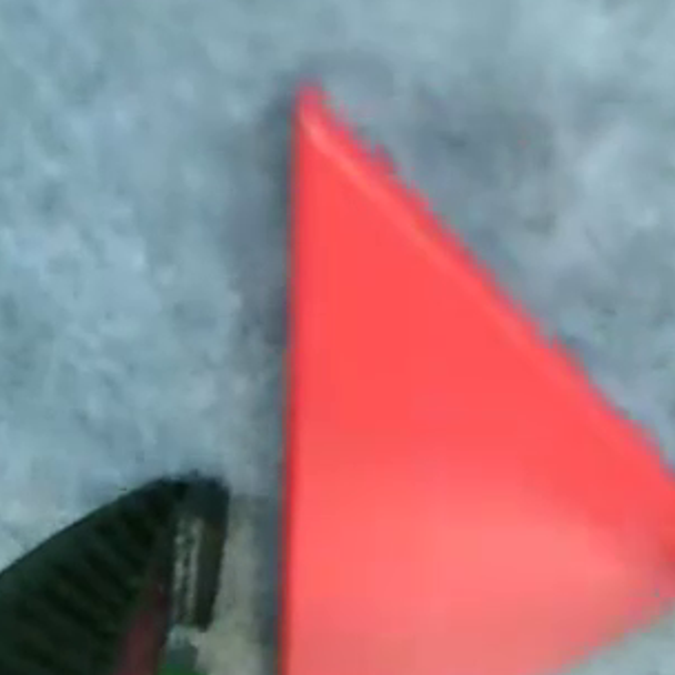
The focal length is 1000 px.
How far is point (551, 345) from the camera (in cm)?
10.1
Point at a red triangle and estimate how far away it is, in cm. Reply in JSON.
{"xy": [487, 527], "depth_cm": 10.5}
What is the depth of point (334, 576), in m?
0.109
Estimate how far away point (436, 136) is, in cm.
9.4
